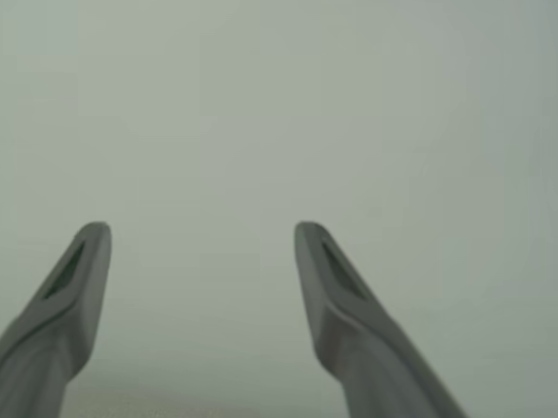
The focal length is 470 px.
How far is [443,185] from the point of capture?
1.847 ft

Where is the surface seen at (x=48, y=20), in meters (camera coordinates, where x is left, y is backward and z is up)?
(0.295, -0.555, 0.246)

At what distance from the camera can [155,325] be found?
63.0cm

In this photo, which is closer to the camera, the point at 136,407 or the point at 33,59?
the point at 136,407

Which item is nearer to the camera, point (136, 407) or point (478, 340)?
point (136, 407)

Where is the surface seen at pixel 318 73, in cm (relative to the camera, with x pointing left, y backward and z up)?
(-4.4, -54.6, 15.6)

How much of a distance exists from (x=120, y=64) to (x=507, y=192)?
47.8cm

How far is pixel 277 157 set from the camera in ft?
1.868

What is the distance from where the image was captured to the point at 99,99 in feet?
1.873

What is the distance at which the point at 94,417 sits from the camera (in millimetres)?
424

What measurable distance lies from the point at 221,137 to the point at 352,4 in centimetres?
20.6

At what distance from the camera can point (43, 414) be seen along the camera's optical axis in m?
0.065

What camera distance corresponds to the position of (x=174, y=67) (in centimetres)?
55.6

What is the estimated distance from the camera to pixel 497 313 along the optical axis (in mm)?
590

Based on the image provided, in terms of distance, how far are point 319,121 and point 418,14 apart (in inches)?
5.90

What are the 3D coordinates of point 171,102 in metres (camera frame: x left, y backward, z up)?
(0.134, -0.565, 0.135)

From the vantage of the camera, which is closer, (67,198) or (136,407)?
(136,407)

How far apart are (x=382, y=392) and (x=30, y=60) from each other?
0.643 meters

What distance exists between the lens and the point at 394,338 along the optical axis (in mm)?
80

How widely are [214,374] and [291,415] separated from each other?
117 millimetres

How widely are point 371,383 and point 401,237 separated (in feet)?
1.705
